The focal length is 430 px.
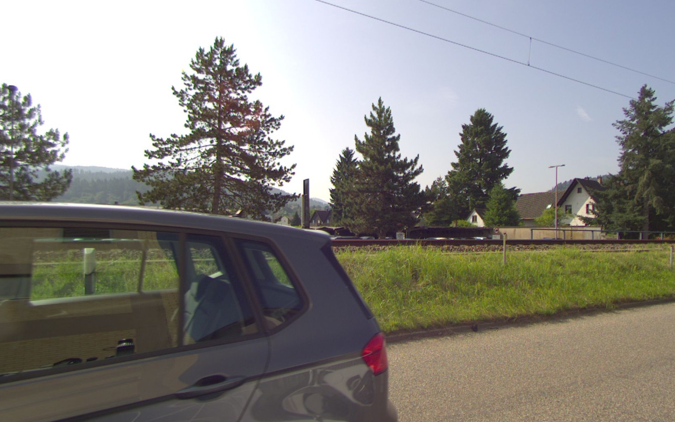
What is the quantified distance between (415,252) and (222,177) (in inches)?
894

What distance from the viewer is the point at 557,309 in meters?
7.58

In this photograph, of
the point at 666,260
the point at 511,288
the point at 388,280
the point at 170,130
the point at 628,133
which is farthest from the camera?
the point at 628,133

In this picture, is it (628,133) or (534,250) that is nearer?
(534,250)

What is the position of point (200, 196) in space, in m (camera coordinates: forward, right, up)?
(23.66, -7.49, 0.77)

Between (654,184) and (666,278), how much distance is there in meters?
47.6

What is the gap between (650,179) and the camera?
4674cm

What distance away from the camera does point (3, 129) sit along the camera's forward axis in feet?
69.2

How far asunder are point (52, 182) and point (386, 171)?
18.8 metres

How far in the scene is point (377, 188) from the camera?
30236 mm

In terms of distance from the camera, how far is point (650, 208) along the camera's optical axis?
50.8 metres

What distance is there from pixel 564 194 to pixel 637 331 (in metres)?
65.6

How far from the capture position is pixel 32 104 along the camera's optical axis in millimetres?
21160

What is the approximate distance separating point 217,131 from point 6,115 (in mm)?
9436

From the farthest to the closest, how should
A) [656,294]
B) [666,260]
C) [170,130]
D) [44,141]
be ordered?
[170,130] → [44,141] → [666,260] → [656,294]

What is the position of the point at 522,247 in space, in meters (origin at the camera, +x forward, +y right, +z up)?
(11.14, 4.91, -0.94)

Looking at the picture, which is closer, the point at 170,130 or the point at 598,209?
the point at 170,130

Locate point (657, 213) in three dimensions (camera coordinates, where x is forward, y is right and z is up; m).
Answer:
(50.02, 38.33, -0.28)

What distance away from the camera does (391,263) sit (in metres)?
2.16

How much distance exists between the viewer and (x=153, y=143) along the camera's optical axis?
78.7ft

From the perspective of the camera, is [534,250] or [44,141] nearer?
[534,250]

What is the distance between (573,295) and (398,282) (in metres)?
7.35

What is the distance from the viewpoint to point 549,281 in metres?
8.55
